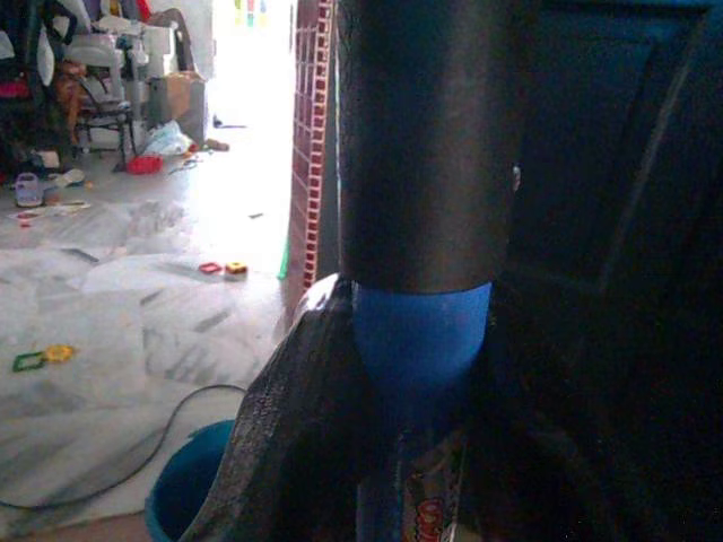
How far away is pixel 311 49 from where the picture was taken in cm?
72.7

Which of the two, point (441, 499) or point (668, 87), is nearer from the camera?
point (441, 499)

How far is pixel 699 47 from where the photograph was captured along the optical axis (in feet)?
1.67

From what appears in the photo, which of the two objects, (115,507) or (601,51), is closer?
(601,51)

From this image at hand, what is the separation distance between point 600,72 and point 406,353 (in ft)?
2.03

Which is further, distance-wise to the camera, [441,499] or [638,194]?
[638,194]

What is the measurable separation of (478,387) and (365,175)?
36 millimetres

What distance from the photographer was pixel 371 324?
0.07 m

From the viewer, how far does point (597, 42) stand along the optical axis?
550 millimetres

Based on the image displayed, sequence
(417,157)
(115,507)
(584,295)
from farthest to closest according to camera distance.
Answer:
(115,507)
(584,295)
(417,157)

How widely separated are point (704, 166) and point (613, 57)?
0.17m

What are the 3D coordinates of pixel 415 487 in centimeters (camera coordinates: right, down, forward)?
(0.9, 3.8, 7.8)

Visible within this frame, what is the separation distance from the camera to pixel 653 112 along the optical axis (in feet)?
1.79

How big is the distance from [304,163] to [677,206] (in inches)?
21.81

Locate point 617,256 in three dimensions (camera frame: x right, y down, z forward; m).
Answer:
(0.341, -0.012, 0.618)

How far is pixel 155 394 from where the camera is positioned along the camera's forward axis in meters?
1.17

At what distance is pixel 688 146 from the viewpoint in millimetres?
540

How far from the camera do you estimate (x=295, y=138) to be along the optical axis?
2.791 ft

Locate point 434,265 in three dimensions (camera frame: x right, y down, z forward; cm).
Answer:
(0.9, 0.0, 6.0)

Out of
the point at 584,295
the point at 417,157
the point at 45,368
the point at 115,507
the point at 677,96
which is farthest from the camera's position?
the point at 45,368

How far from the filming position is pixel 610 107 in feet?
1.85

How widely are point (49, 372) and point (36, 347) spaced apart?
13.2 centimetres

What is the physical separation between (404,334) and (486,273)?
0.01 m
